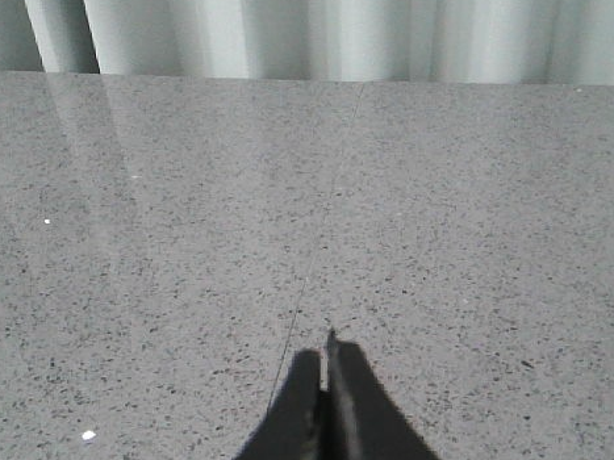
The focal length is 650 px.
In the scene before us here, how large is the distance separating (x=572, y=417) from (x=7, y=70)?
0.67 m

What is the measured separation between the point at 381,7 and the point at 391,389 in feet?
1.33

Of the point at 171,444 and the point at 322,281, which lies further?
the point at 322,281

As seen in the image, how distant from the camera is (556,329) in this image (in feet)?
1.13

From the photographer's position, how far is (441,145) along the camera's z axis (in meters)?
0.52

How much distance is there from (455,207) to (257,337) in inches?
6.90

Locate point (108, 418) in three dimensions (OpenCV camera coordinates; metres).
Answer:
(-0.094, 0.089, 0.312)

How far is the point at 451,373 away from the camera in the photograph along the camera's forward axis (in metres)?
0.32

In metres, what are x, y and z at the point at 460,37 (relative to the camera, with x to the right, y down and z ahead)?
(0.148, -0.186, 0.621)

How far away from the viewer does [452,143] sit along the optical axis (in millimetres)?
518

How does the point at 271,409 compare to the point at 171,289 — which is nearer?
the point at 271,409

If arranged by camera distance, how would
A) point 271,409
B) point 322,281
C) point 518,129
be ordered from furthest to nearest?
point 518,129, point 322,281, point 271,409

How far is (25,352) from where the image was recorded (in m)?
0.35

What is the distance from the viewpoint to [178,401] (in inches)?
12.52

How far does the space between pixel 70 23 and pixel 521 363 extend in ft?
1.86

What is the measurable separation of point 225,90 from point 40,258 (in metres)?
0.28

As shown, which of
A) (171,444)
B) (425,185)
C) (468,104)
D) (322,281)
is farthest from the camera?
(468,104)

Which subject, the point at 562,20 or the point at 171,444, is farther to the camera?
the point at 562,20

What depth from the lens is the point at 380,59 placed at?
0.63 m

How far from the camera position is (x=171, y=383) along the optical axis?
1.078ft

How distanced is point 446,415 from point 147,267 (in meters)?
0.20

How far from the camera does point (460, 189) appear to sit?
1.517 ft

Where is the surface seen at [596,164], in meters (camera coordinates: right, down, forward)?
(0.215, -0.048, 0.481)
